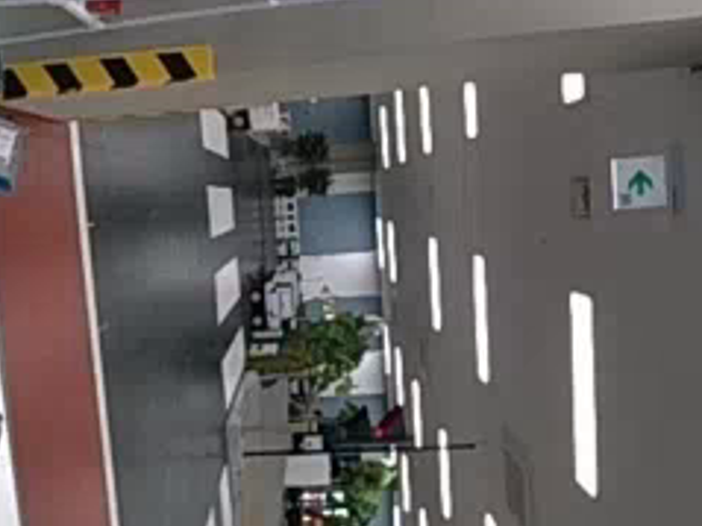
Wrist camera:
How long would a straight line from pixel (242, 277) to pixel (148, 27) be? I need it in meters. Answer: 6.97 metres
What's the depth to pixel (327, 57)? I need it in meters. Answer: 1.98 metres
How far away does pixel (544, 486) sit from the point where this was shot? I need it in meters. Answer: 5.07 metres
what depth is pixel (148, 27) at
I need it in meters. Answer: 1.91 metres
